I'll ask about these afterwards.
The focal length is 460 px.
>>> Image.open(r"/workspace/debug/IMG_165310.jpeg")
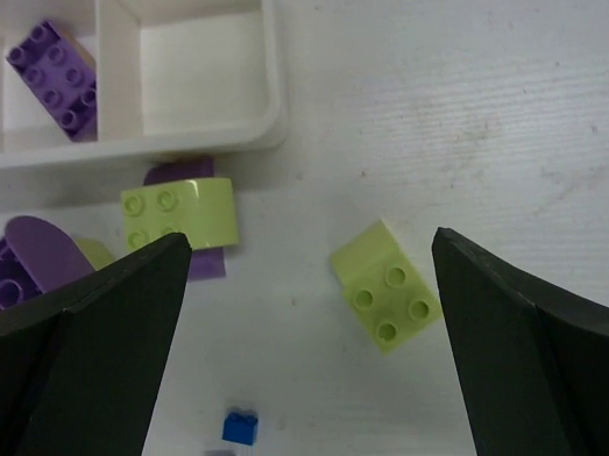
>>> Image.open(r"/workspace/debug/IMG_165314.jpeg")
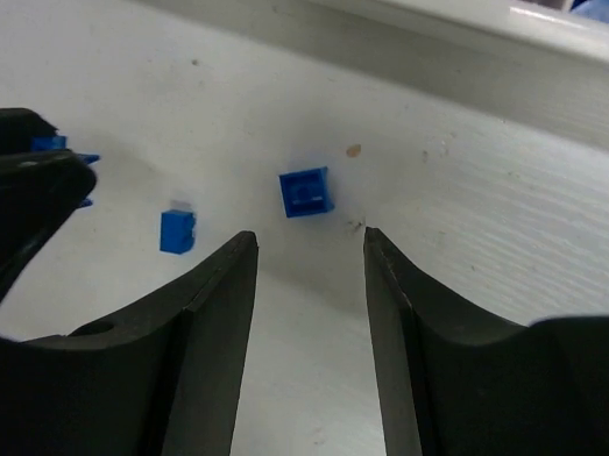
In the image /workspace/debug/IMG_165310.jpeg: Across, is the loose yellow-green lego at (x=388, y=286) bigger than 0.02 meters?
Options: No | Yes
Yes
